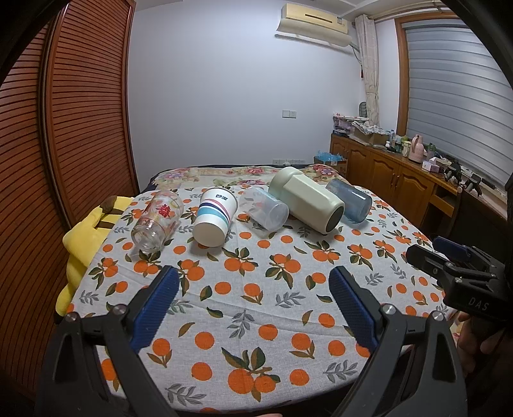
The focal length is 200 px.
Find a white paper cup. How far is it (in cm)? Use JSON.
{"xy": [218, 203], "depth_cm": 30.6}
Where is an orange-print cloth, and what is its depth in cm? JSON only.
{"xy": [253, 332], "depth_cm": 18.2}
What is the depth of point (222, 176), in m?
1.334
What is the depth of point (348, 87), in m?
1.929
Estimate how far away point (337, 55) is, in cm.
169.0
